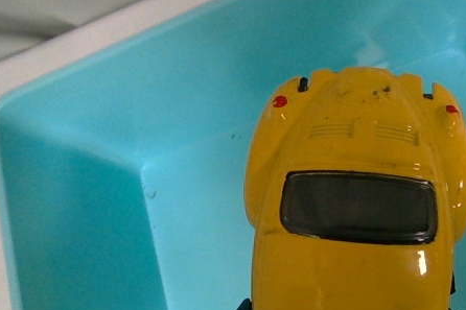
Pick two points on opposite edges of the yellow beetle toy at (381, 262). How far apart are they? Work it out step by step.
True size ~ 3.6 cm
Edges: (252, 262), (452, 262)
Apparent size = 452 - 252 = 200 px
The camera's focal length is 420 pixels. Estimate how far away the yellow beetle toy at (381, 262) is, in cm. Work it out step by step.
Distance = focal length * true size / apparent size = 420 * 3.6 / 200 = 7.6 cm
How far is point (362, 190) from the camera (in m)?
0.073
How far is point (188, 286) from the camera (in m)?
0.258
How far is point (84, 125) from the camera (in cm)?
21.5
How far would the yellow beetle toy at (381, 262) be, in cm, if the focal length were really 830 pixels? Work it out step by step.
Distance = focal length * true size / apparent size = 830 * 3.6 / 200 = 14.9 cm
